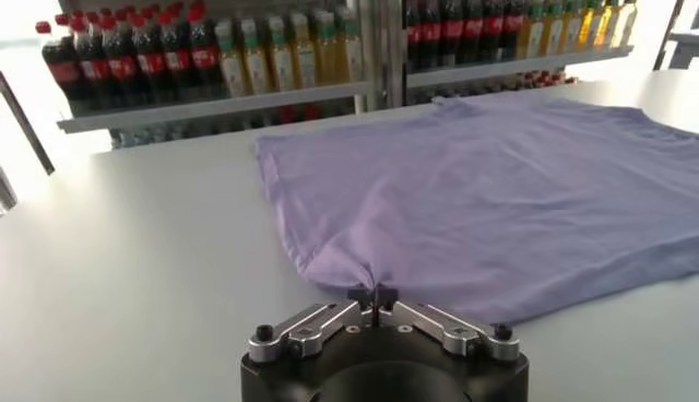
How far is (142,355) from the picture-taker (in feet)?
0.812

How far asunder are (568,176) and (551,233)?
0.400ft

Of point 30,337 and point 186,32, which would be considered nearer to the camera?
point 30,337

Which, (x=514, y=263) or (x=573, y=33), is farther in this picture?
(x=573, y=33)

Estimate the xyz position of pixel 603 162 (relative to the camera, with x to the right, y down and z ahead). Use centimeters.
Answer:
(30.6, -5.4, 43.1)

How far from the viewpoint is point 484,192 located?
0.386m

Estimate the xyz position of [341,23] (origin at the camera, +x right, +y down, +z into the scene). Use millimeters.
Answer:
(-24, -539, 1055)

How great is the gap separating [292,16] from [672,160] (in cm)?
95.5

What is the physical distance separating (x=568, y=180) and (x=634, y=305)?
17.7 cm

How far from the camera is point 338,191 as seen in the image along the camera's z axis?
0.407m

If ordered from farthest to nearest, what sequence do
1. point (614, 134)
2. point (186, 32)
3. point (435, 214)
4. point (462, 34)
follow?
point (462, 34) > point (186, 32) > point (614, 134) > point (435, 214)

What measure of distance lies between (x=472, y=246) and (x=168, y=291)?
26.1 cm

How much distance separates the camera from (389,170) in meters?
0.437

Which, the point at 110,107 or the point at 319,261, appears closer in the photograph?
the point at 319,261

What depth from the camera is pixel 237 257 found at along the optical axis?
1.087 feet

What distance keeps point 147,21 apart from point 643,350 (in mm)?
1213

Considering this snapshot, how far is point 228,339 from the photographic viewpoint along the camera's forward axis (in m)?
0.255

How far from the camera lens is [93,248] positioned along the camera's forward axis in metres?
0.355

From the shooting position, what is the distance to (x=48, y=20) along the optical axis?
94.2cm

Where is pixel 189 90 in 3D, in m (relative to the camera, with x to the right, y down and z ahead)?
(-0.460, -0.335, 1.030)

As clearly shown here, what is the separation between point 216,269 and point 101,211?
0.664 feet

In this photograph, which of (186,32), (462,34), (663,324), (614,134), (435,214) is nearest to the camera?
(663,324)

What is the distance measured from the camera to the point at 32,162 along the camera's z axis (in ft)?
5.224
